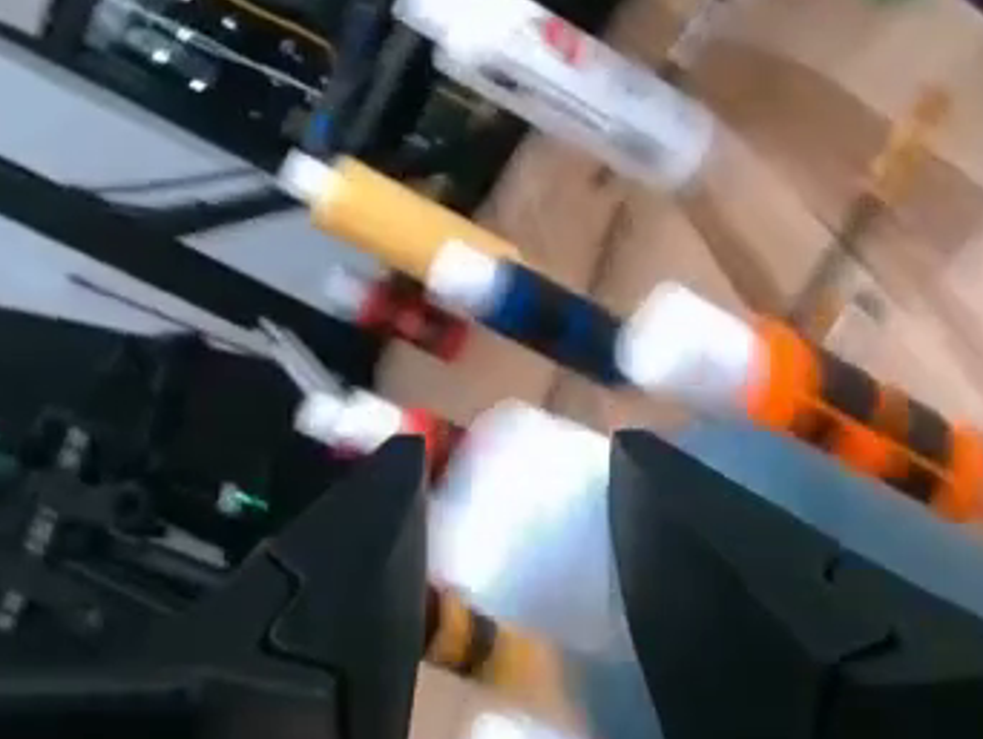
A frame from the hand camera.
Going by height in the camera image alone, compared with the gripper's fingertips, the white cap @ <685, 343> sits higher.
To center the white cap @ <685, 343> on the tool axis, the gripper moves 0.046 m to the right and 0.030 m down.
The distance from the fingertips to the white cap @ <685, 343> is 0.119 m.
